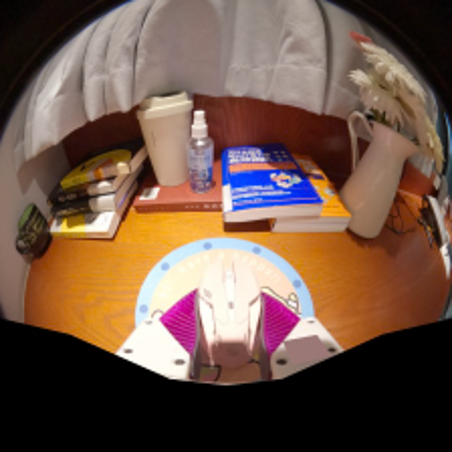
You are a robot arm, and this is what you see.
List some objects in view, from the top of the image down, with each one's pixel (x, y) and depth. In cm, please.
white trash can: [164, 120], 20.8 cm
clear spray bottle: [200, 148], 23.7 cm
yellow and black book: [124, 158], 25.3 cm
blue book: [259, 182], 27.1 cm
red book: [152, 196], 29.0 cm
orange book: [333, 216], 24.9 cm
round mouse pad: [180, 271], 22.2 cm

